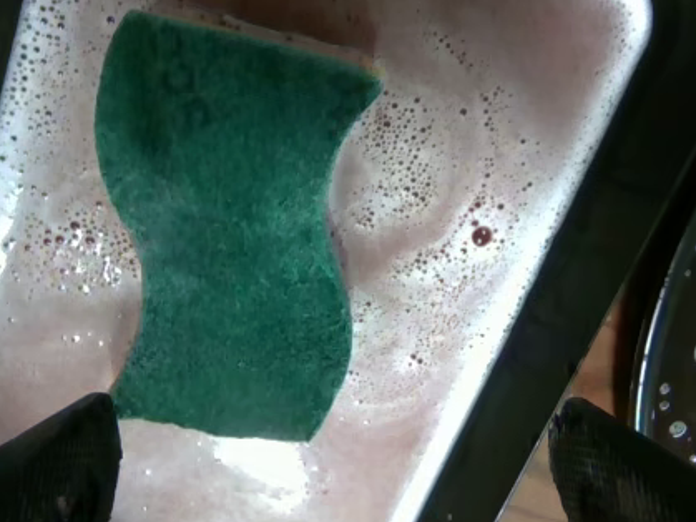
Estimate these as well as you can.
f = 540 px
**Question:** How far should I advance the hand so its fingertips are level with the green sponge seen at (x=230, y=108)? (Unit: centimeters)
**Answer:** Approx. 6.5 cm.

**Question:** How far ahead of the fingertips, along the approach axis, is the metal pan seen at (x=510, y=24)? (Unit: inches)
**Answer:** 4.3 in ahead.

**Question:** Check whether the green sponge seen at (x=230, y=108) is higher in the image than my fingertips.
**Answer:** Yes.

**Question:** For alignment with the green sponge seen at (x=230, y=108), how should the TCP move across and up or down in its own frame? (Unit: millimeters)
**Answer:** In the tool frame, pointing the fingers straight at the green sponge seen at (x=230, y=108) calls for a shift of 26 mm to the left and 41 mm up.

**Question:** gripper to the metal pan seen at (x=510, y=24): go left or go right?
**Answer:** Should be right.

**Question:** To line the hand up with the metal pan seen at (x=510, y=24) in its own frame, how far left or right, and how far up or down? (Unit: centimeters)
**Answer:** To center the metal pan seen at (x=510, y=24) on the tool axis, the gripper moves 5.6 cm to the right and 5.7 cm up.

